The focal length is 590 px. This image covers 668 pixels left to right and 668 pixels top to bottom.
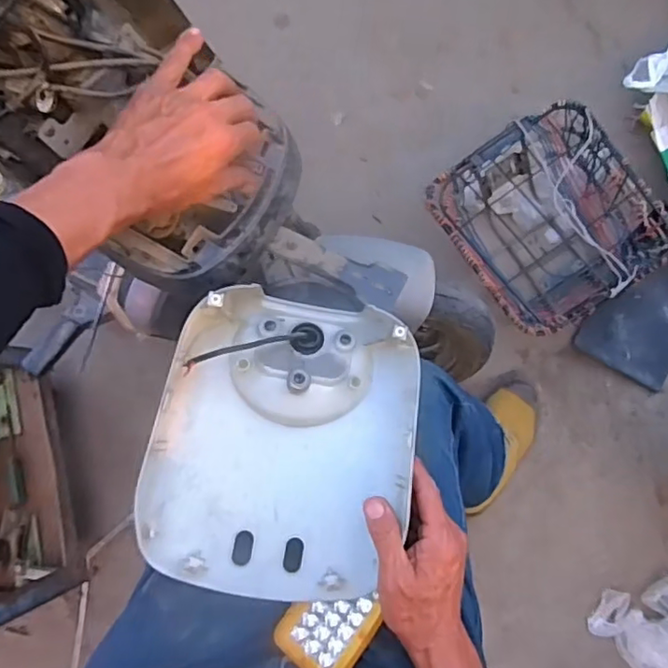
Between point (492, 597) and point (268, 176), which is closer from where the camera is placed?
point (268, 176)

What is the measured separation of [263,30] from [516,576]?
3.727 feet

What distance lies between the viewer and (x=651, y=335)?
101.5 centimetres

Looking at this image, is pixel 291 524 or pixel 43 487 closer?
pixel 291 524

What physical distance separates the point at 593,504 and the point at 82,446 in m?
0.946

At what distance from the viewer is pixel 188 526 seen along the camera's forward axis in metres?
0.527

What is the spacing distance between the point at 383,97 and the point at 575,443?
727 mm

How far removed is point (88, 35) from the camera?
46.5cm

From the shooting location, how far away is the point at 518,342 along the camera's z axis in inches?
40.96

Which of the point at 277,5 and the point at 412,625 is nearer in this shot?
the point at 412,625

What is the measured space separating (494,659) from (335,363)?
2.329 ft

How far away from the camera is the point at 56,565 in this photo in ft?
3.258

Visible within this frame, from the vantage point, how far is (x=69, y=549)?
0.996m

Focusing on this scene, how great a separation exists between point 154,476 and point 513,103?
0.930m

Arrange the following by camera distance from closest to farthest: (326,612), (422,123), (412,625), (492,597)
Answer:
(412,625) < (326,612) < (492,597) < (422,123)

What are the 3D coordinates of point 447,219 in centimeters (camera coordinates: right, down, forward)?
(18.7, -18.7, 94.8)

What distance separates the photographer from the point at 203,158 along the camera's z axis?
479 millimetres

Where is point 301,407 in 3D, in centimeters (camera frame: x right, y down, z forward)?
(-2.7, 6.5, 53.4)

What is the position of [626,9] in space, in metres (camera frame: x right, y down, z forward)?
(0.545, -0.603, 1.050)

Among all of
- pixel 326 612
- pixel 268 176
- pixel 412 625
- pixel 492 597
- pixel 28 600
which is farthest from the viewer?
pixel 492 597

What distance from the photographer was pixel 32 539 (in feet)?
3.326

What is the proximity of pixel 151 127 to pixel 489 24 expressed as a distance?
0.858 metres

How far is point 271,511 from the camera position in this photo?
541mm
